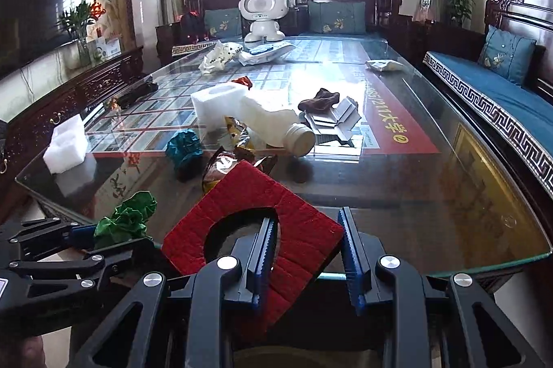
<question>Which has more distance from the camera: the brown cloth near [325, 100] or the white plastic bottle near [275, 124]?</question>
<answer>The brown cloth</answer>
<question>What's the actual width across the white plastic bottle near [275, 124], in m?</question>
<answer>0.053 metres</answer>
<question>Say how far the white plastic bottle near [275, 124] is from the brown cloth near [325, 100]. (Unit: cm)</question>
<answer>13.8 centimetres</answer>
